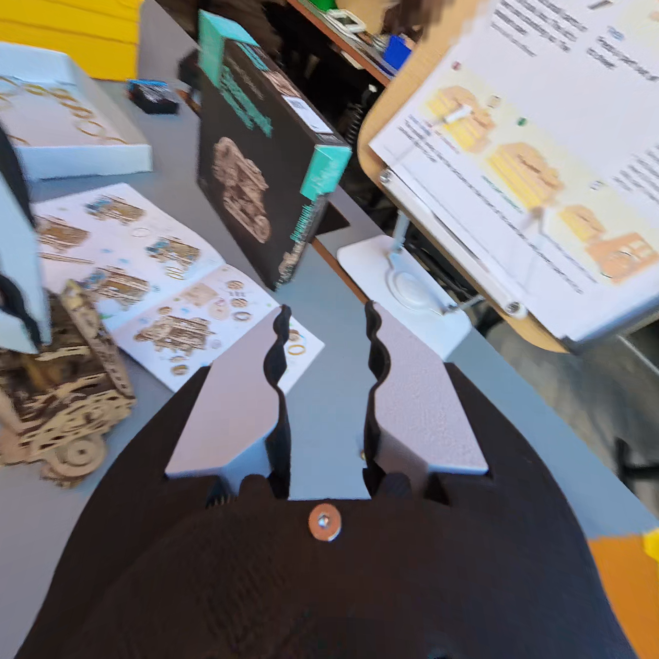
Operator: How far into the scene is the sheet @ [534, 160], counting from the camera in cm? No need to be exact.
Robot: I'd say 25 cm.
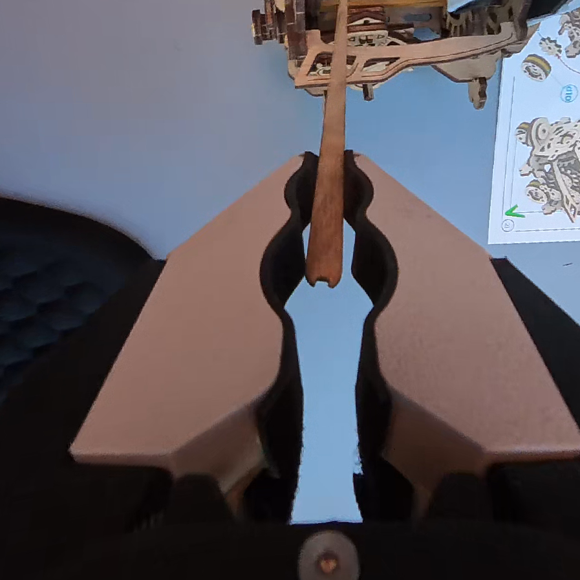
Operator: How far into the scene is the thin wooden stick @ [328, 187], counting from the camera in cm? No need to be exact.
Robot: I'd say 13 cm.
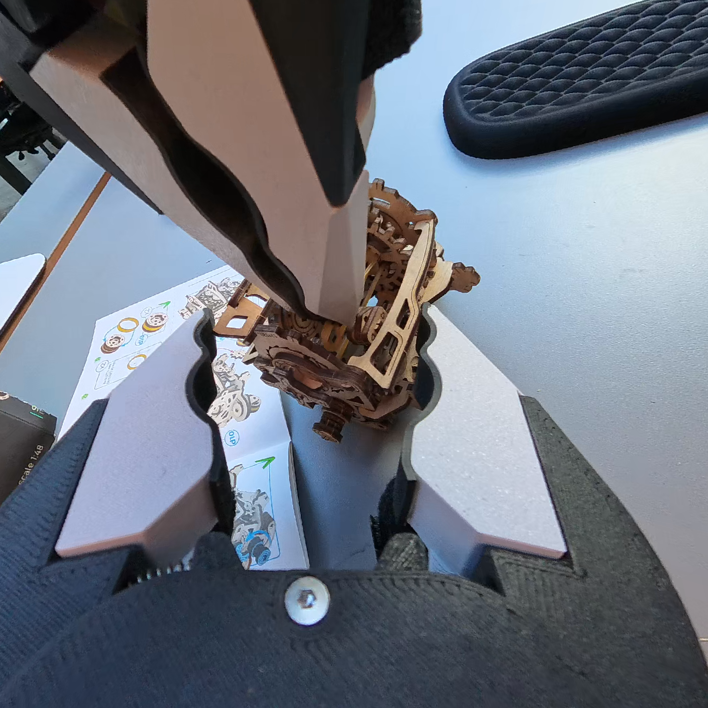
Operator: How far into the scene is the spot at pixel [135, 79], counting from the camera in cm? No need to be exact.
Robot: I'd say 7 cm.
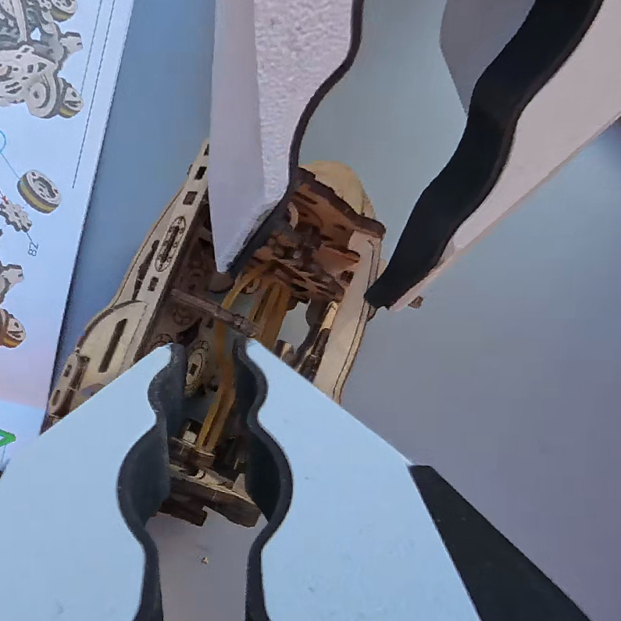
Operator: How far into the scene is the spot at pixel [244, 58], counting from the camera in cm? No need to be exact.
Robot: I'd say 11 cm.
